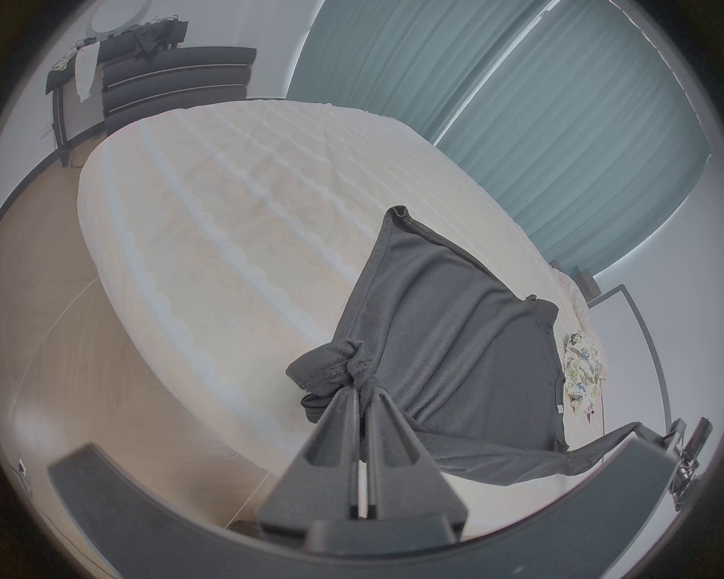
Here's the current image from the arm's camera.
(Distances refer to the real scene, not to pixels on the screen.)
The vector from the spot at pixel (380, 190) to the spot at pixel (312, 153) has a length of 140 mm.
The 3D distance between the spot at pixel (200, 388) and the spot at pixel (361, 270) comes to 183 mm.
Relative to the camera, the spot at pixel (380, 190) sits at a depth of 334 mm.
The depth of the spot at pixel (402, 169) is 458 mm.
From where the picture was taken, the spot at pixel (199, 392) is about 102 mm away.
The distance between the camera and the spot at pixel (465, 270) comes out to 322 mm.
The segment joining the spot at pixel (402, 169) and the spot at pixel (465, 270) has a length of 320 mm.
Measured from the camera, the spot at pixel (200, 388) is 103 mm away.
